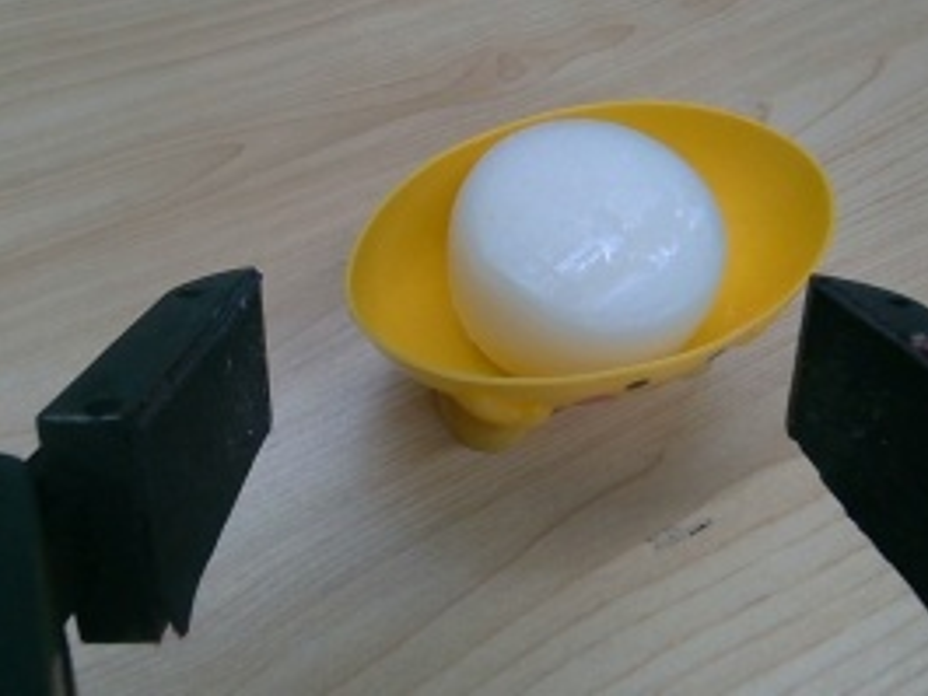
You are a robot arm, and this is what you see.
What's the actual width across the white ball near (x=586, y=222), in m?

0.063

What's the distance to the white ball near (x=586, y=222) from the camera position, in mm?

172

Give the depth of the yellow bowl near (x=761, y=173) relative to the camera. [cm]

20.5

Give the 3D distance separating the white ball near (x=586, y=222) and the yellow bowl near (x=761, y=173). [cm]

6.5

